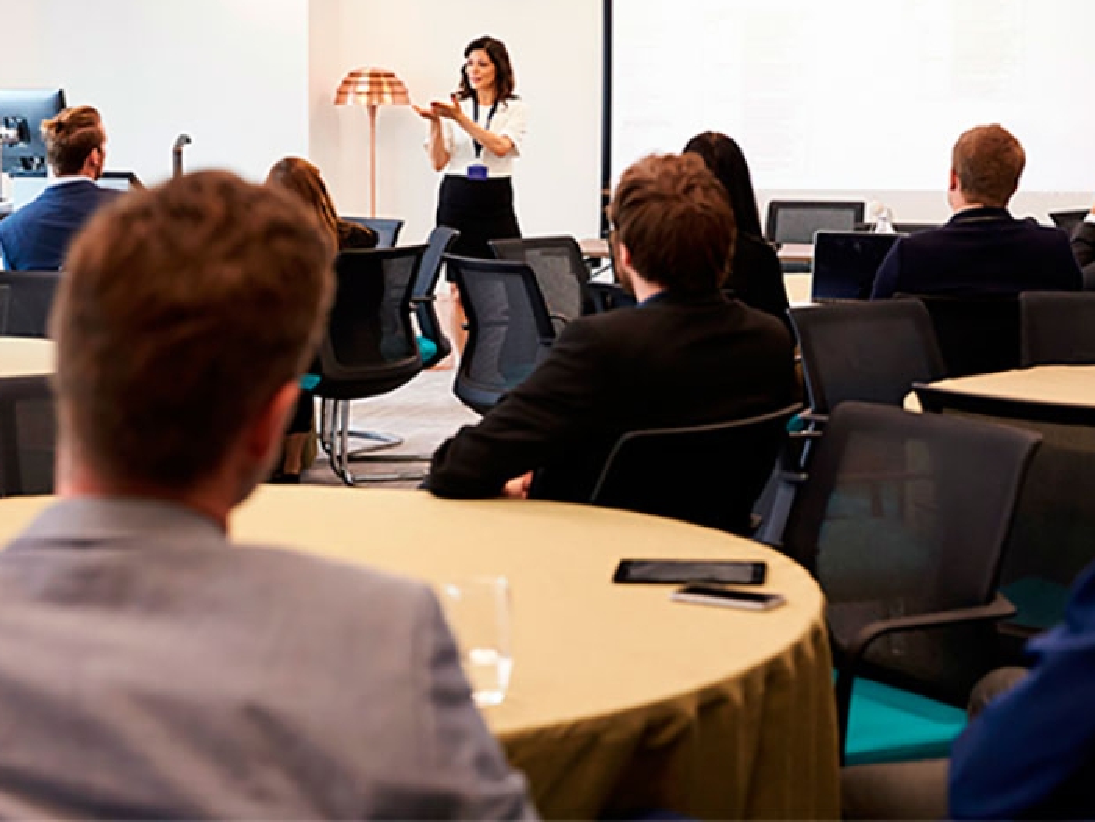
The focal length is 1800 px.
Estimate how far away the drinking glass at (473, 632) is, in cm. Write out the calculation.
Edges: (472, 578), (493, 706)
True size ≈ 14.3 cm
Apparent size = √((493 - 472)² + (706 - 578)²) = 130 px
Distance = focal length × true size / apparent size = 1800 × 14.3 / 130 = 198.0 cm
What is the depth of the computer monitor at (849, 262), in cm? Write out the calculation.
Edges: (814, 240), (898, 240)
True size ≈ 32.9 cm
Apparent size = 898 - 814 = 84 px
Distance = focal length × true size / apparent size = 1800 × 32.9 / 84 = 705.0 cm
